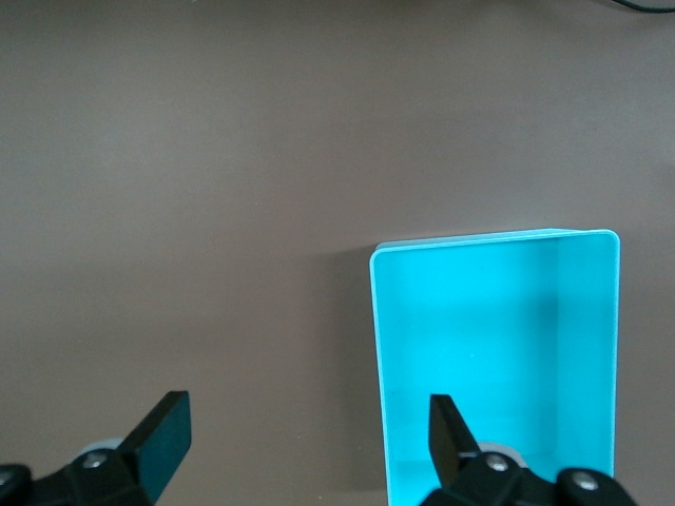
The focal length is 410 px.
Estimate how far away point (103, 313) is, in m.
0.523
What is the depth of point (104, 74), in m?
0.472
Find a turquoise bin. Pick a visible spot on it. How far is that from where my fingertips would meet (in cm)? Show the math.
Where the fingertips would meet: pixel (313, 403), depth ≈ 16.4 cm
Turquoise bin: pixel (498, 322), depth ≈ 50.5 cm
Ahead = object depth − fingertip depth = 50.5 − 16.4 = 34.1 cm
Right of the fingertips ≈ 20.7 cm
Down from the fingertips ≈ 2.4 cm
Distance = √(ahead² + right² + down²) = √(34.1² + 20.7² + 2.4²) = 40.0 cm
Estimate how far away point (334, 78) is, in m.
0.463
